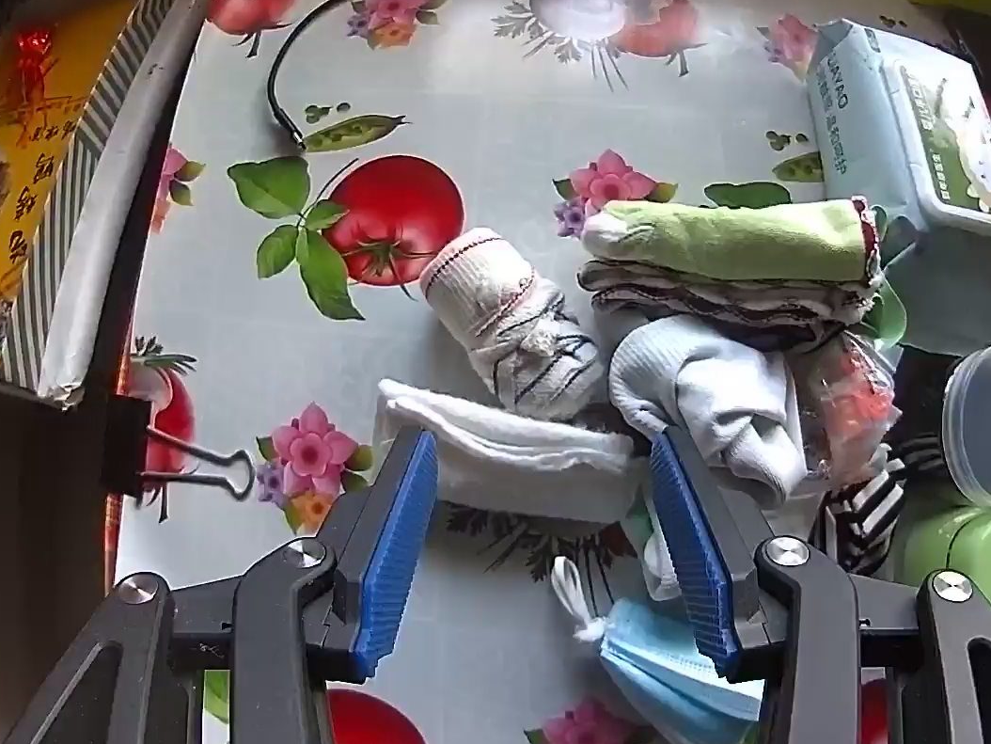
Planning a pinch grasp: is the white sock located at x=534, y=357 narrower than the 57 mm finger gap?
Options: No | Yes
Yes
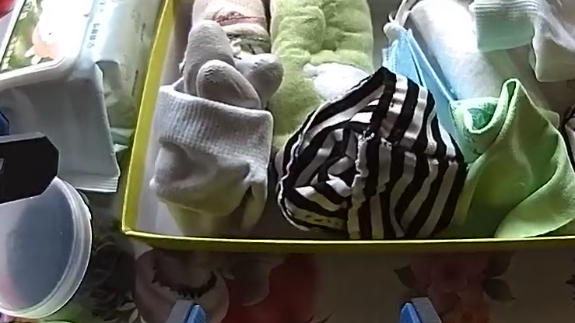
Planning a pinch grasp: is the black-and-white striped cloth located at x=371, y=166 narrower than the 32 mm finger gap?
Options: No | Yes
No
